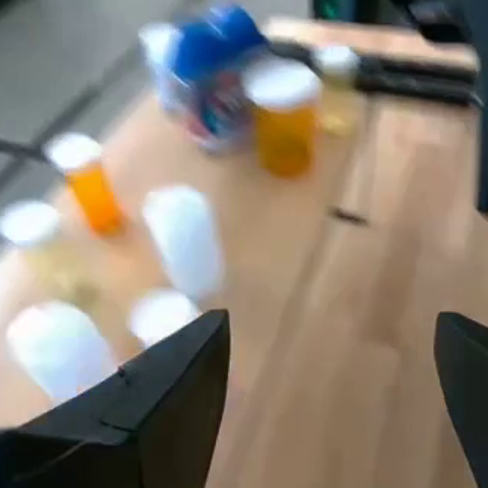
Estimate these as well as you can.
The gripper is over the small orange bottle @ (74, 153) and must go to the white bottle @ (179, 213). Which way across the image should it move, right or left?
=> Right.
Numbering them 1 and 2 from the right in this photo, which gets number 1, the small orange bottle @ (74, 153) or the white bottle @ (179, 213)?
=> The white bottle.
